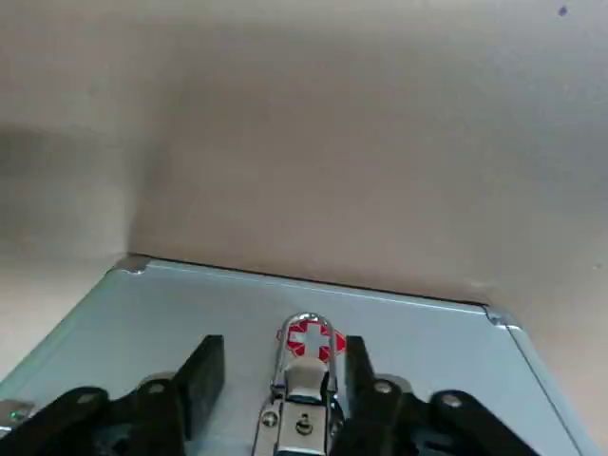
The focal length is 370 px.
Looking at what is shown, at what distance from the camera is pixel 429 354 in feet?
0.61

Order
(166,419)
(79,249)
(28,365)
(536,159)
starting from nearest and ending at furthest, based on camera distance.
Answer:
(166,419) < (28,365) < (536,159) < (79,249)

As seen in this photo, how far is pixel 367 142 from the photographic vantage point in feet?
0.62

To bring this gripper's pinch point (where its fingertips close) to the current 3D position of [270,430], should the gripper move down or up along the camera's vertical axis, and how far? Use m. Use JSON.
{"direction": "down", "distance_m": 0.023}

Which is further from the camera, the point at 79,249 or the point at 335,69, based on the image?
the point at 79,249

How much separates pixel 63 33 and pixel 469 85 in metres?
0.20

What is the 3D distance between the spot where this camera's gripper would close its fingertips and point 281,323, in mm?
41

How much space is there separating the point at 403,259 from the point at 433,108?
88 millimetres

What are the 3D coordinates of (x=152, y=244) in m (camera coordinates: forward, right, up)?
(0.230, -0.096, -0.007)

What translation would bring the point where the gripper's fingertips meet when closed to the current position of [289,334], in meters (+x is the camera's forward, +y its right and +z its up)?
(0.031, 0.000, -0.001)

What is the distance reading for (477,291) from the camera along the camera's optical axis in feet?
0.75

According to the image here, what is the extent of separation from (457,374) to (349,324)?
0.06 meters

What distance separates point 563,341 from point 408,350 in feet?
0.43

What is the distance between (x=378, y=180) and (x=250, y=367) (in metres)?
0.12

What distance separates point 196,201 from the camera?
0.21m

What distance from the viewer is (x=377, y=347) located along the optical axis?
0.19 metres

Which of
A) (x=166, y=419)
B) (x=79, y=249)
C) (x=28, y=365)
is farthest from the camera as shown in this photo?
(x=79, y=249)

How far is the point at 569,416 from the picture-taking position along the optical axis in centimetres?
16.2

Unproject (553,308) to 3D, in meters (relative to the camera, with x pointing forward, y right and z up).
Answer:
(0.229, 0.155, -0.047)

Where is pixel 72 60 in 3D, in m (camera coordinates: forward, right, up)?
(0.182, -0.116, 0.086)

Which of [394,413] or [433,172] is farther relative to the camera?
[433,172]

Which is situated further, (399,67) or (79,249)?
(79,249)

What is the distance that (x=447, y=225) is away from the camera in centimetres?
20.8

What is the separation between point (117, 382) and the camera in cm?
15.3

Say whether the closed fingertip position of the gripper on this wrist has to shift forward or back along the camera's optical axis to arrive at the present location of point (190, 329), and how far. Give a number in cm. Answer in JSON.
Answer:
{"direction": "forward", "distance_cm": 2.9}

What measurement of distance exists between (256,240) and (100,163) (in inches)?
3.86

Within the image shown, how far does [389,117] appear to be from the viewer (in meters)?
0.18
